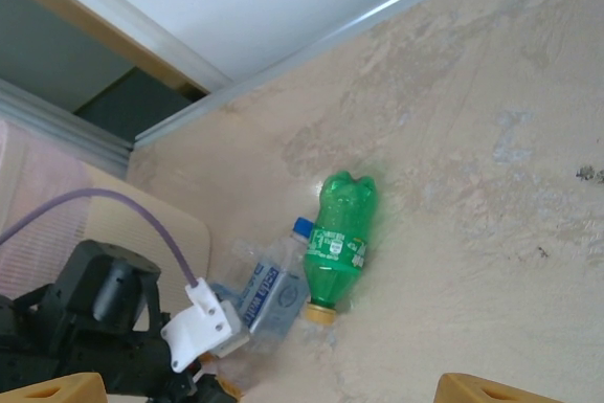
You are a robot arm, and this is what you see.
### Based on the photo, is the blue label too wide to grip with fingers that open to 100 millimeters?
no

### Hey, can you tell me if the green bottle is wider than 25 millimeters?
yes

